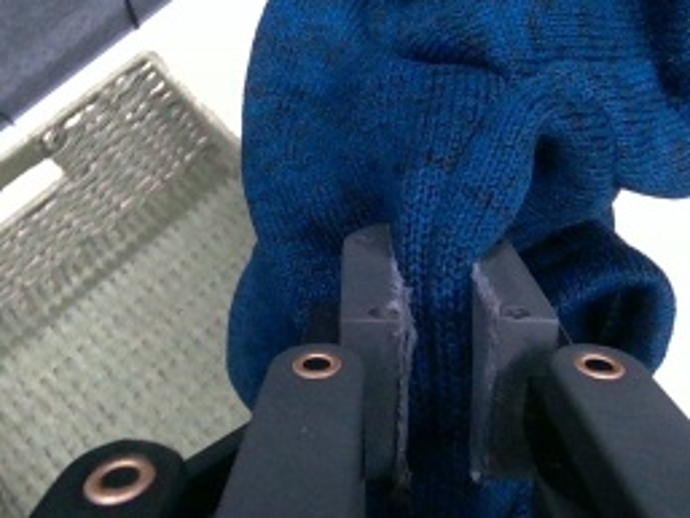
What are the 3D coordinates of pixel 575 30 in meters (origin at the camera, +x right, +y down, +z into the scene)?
(0.043, -0.042, 0.104)

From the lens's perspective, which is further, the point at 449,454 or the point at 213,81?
the point at 213,81

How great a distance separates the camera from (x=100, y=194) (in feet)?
1.341

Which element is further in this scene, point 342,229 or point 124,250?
point 124,250

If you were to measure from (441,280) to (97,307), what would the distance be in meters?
0.381

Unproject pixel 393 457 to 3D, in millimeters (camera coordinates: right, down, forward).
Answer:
(7, 29, 85)

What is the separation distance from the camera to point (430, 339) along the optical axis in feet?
0.297

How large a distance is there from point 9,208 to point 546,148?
38.8 cm

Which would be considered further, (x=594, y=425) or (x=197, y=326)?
(x=197, y=326)

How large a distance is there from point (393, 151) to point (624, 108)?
44 millimetres

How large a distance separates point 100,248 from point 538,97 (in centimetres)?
40.0

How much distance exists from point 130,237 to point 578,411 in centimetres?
41.4

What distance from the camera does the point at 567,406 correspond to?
0.217 feet

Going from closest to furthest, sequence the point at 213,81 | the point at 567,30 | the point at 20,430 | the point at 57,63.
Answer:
the point at 567,30 < the point at 20,430 < the point at 213,81 < the point at 57,63

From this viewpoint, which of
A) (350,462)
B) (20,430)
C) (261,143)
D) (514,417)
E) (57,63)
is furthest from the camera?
(57,63)

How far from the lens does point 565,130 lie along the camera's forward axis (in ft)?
0.315

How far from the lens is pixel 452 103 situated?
9.5cm

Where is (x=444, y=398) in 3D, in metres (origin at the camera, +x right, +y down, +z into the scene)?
(0.015, 0.022, 0.091)

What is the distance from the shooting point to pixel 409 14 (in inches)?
4.33

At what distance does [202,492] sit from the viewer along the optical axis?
0.218 ft

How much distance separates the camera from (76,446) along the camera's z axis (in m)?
0.391

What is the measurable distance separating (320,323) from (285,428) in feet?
0.084

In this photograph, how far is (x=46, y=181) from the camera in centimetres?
38.8
